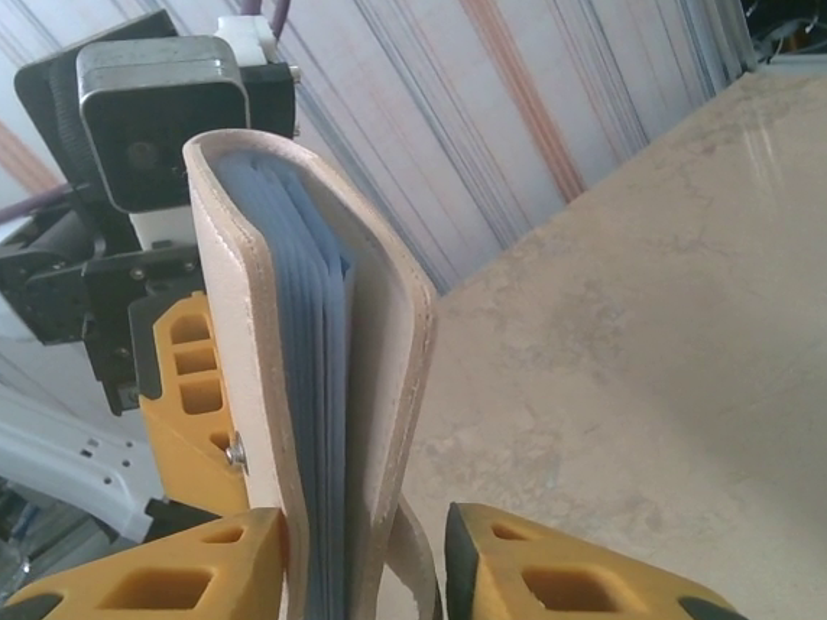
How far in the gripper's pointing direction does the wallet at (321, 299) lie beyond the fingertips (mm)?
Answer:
5mm
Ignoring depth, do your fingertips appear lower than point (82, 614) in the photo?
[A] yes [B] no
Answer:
B
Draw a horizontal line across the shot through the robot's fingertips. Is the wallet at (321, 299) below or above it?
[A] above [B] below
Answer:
A
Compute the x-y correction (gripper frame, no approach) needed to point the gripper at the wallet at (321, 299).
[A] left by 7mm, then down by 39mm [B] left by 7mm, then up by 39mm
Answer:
B
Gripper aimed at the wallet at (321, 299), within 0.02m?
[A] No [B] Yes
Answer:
A
